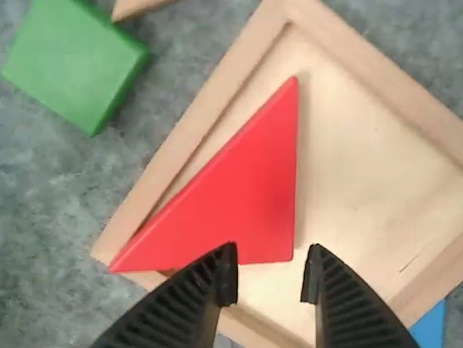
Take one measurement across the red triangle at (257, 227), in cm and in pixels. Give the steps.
Real size: about 5.2 cm
Edges: (200, 170), (290, 260)
Apparent size = sqrt((290 - 200)^2 + (260 - 170)^2) = 127 px
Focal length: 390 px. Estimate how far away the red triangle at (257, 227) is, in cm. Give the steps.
Distance from the camera = focal length * real size / apparent size = 390 * 5.2 / 127 = 16.0 cm
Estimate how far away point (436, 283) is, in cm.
16.4
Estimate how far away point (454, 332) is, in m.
0.180
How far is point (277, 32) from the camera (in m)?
0.131
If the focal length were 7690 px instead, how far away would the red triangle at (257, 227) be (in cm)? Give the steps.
Distance from the camera = focal length * real size / apparent size = 7690 * 5.2 / 127 = 314.9 cm
